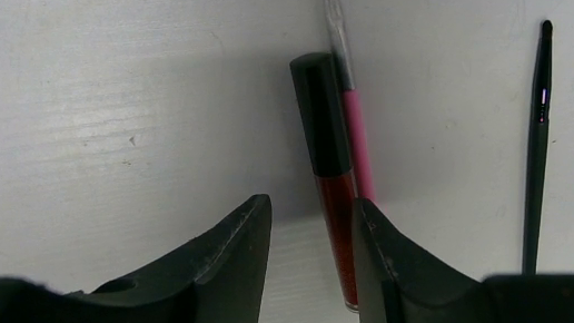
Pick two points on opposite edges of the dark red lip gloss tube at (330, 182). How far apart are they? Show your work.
Actual size: about 1.1 cm
Endpoints: (317, 185), (351, 178)
Size in the image = sqrt((351 - 317)^2 + (185 - 178)^2) = 35 px
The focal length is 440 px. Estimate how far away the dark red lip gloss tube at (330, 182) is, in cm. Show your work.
Depth = focal length * actual size / size in the image = 440 * 1.1 / 35 = 13.8 cm
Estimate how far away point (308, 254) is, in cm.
16.7
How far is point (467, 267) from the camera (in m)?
0.188
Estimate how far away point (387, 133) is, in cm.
15.1
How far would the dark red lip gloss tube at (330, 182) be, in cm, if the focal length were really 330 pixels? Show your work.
Depth = focal length * actual size / size in the image = 330 * 1.1 / 35 = 10.4 cm
